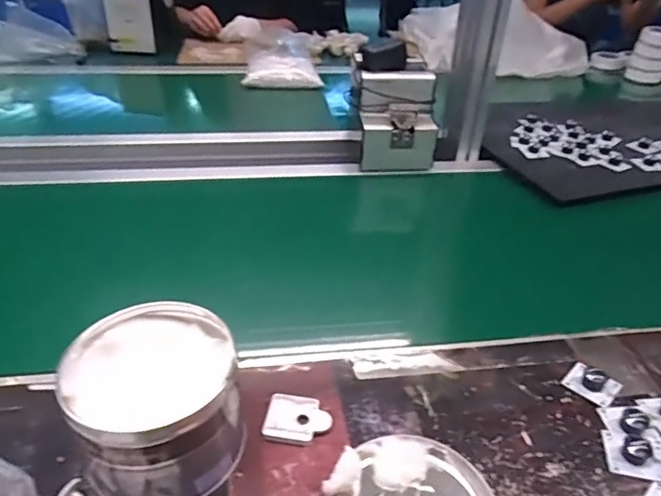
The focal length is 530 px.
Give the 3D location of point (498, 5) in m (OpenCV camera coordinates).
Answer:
(0.257, -0.370, 0.809)

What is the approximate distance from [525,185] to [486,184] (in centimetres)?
8.4

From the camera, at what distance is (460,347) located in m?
0.557

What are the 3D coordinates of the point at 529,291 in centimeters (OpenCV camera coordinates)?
(43.3, 9.4, 115.4)

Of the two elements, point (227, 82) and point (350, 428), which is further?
point (227, 82)

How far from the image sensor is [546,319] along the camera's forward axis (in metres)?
1.182

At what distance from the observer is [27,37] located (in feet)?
4.400

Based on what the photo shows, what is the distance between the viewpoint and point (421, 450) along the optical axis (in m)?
0.444

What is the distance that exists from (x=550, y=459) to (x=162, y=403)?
1.061 feet

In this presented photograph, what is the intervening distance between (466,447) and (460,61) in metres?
0.678

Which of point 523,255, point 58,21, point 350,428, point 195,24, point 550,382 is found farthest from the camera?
point 195,24

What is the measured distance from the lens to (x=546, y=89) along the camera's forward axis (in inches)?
57.31

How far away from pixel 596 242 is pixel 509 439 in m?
0.672

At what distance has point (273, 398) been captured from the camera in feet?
1.597

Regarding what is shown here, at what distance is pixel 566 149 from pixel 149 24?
107.8cm

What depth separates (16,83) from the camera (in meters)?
1.356

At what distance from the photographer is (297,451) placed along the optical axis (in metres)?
0.447

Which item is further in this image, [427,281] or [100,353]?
[427,281]

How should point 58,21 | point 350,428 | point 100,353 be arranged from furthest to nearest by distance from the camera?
point 58,21
point 350,428
point 100,353

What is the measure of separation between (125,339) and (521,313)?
0.968 metres

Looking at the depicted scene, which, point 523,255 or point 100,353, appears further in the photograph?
point 523,255

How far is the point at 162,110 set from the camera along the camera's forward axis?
151.2 centimetres

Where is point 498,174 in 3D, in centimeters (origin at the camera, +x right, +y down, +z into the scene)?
(30.3, -13.3, 96.1)
